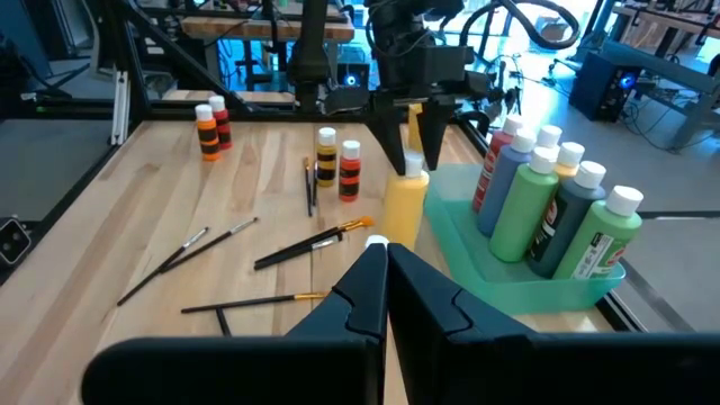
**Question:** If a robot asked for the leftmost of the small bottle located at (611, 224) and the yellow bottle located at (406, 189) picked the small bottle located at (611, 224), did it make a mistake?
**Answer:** yes

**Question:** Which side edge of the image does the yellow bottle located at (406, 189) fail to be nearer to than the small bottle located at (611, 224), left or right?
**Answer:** right

